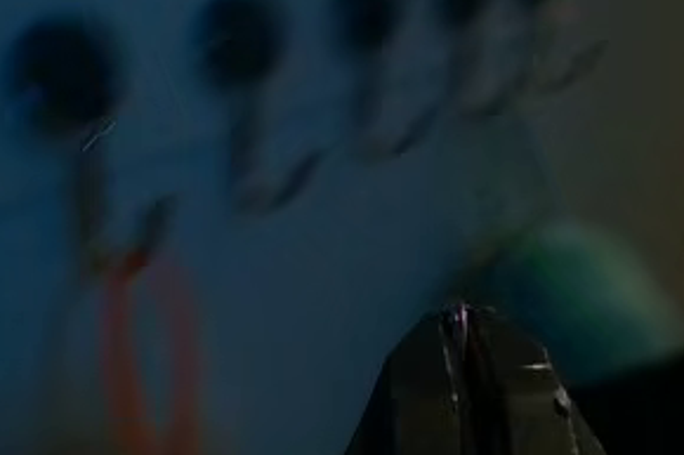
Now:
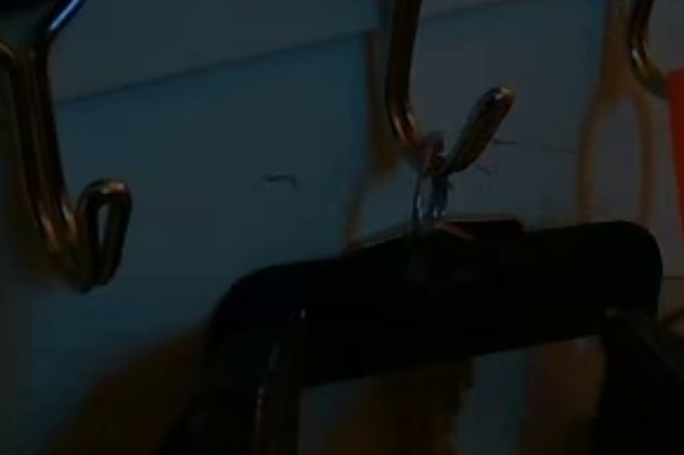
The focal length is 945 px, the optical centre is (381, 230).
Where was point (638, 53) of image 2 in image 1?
[92, 246]
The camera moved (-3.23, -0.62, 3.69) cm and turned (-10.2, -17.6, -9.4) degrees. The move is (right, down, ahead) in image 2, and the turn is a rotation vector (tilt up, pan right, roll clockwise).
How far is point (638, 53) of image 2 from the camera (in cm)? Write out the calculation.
Match in image 1: (92, 246)
Lens distortion: small
With the camera's turn undone = (92, 246) rotated by (10.2, 17.6, 9.4) degrees = (403, 56)
Disparity in x = 403 - 638 = -235 px
Pixels from centre = 403 - 381 = 22 px
Depth = (focal length * move right - pixels from centre * move ahead) / disparity = (945 * (-3.23) - 22 * 3.69) / (-235) = (-3052.35 - 81.18) / (-235) = -3133.53 / (-235) = 13.3 cm
